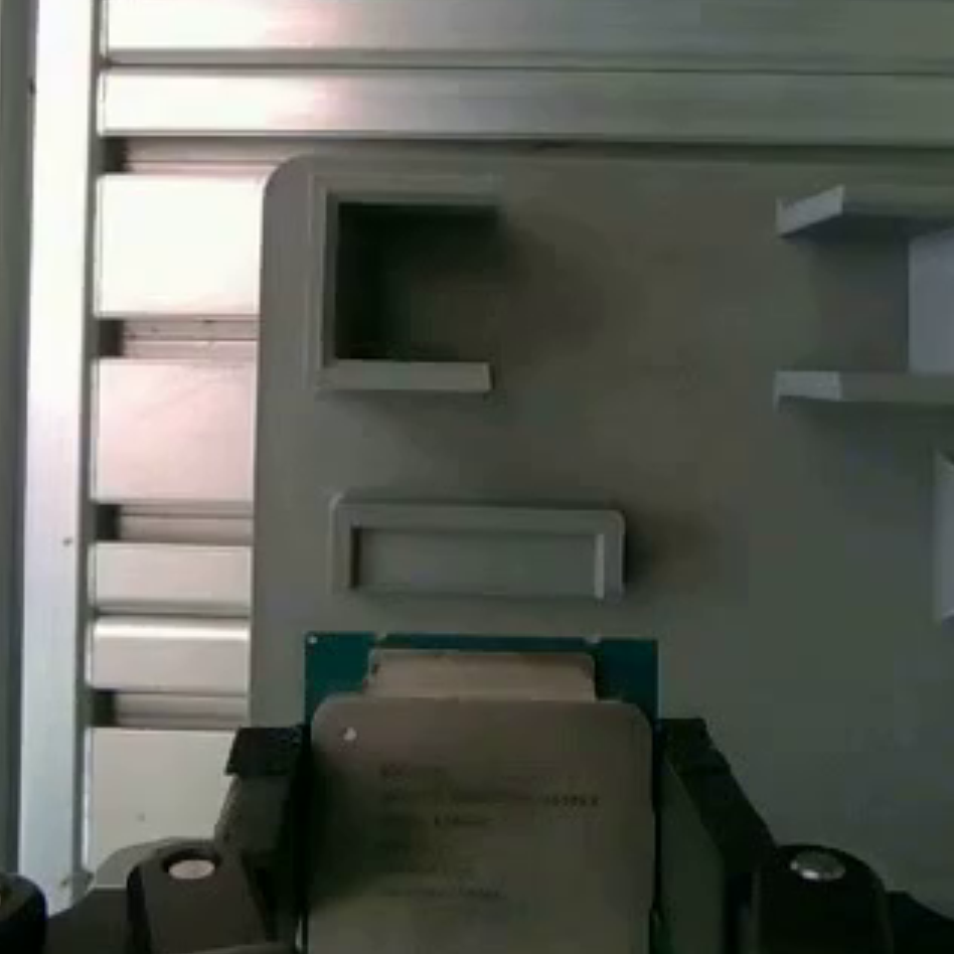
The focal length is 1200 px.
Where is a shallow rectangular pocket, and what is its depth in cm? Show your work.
Position in the image: (478, 553)
Opposite edges: (335, 545), (622, 553)
Size in pixels = sqrt((622 - 335)**2 + (553 - 545)**2) = 287 px
Real size ~ 5.7 cm
Distance = focal length * real size / size in pixels = 1200 * 5.7 / 287 = 23.8 cm
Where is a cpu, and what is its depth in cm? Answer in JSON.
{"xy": [478, 852], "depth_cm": 14.8}
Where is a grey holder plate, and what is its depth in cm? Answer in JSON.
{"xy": [747, 535], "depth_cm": 24.7}
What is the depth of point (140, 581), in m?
0.259
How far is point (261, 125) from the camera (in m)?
0.261
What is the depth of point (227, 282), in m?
0.260
